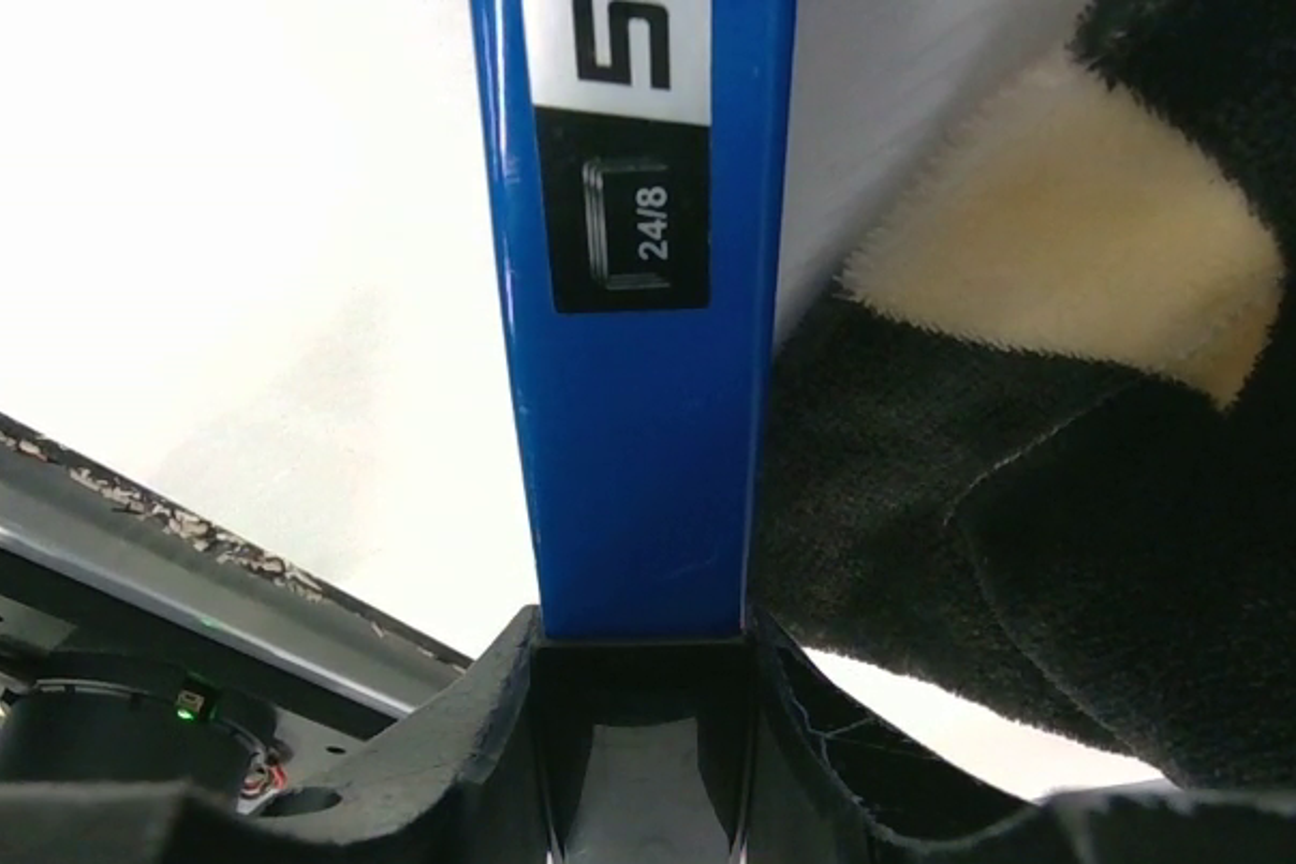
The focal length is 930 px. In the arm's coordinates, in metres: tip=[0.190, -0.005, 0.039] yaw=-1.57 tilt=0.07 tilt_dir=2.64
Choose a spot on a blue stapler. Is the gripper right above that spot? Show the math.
Blue stapler: at (642, 322)
Where the gripper would land: (646, 621)
Gap right in the picture ≈ 0.001 m
Gap up in the picture ≈ 0.069 m
Picture right, in the arm's axes = (cos(yaw), sin(yaw)) = (cos(-1.57), sin(-1.57)) = (0.001, -1.000)
Picture up, in the arm's axes = (-sin(yaw), cos(yaw)) = (1.000, 0.001)
Move = gap right × picture right + gap up × picture up = 0.001 × (0.001, -1.000) + 0.069 × (1.000, 0.001) = (0.069, -0.001) m
Goal = tip + move = (0.190, -0.005) + (0.069, -0.001) = (0.259, -0.006) m
Length of the move = √(0.069² + (-0.001)²) = 0.069 m
Lined up (within 0.02 m)? 0.069 ≥ 0.02, so no
